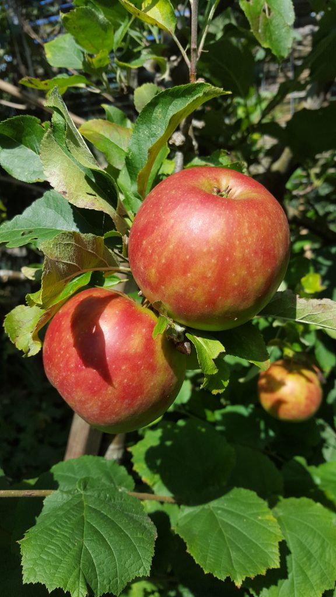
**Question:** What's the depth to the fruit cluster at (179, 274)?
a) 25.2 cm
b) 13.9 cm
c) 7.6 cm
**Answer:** a

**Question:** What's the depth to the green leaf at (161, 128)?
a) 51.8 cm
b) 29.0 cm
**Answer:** b

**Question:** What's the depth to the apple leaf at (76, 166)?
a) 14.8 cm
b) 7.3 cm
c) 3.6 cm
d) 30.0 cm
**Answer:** d

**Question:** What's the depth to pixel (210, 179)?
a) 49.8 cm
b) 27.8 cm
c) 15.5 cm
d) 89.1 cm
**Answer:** b

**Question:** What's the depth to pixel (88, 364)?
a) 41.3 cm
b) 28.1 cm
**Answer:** b

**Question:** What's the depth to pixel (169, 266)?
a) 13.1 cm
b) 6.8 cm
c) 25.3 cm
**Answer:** c

